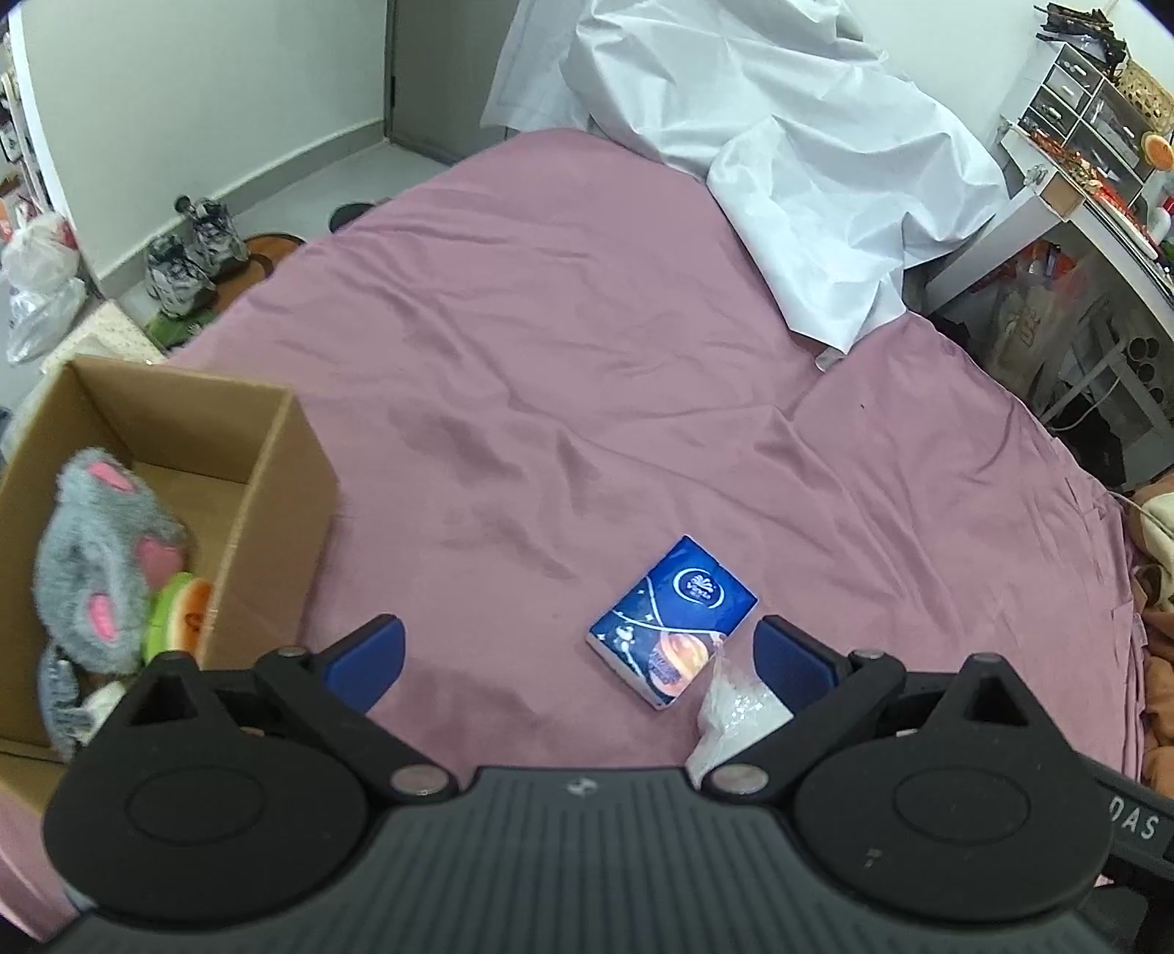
which is deeper the cardboard box @ x=230, y=455 or the pink bedsheet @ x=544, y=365
The pink bedsheet is deeper.

Check whether the width of the blue tissue pack is under 30 millimetres. Return a boolean.
false

What's the z-distance of the blue tissue pack from the camera?
That's 245 millimetres.

What's the depth of the white sheet @ x=845, y=177 in this frame?
507 millimetres.

